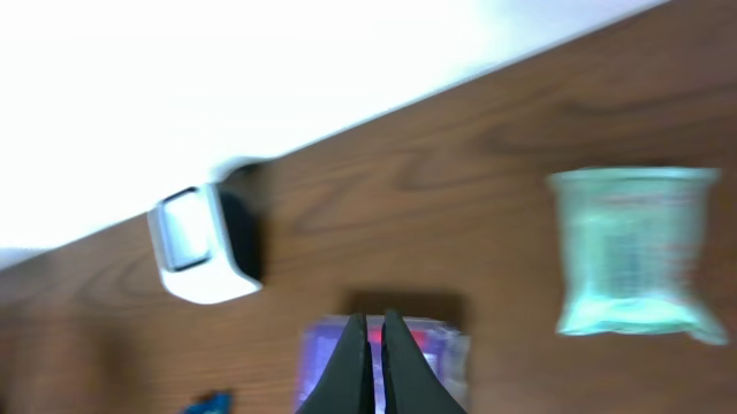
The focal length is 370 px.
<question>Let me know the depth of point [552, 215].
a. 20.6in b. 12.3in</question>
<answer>b</answer>
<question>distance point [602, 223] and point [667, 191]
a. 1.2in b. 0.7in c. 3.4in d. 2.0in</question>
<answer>d</answer>
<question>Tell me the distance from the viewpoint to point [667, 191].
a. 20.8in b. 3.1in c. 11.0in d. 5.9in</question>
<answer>c</answer>
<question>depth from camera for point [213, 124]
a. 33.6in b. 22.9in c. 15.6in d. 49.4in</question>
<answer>c</answer>
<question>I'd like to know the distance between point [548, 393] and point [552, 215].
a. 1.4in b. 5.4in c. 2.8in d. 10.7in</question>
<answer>b</answer>
